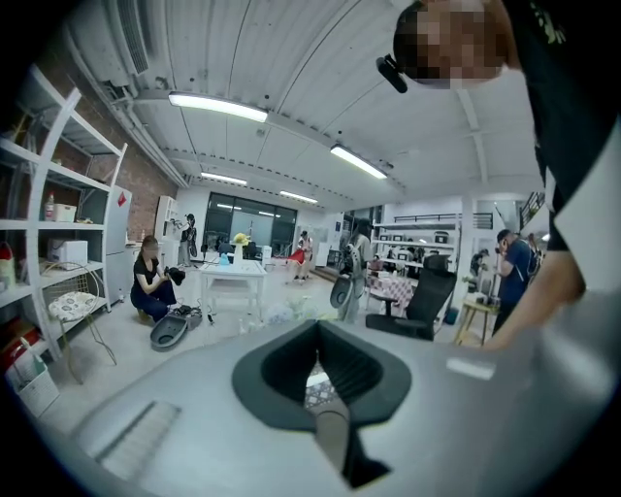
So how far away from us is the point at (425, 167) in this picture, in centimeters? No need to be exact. 220 cm.
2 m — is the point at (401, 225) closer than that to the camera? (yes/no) No.
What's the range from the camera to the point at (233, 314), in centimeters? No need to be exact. 179 cm.
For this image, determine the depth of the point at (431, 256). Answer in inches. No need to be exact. 47 in.
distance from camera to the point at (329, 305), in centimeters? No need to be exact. 267 cm.
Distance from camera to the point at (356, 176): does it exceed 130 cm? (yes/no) Yes.
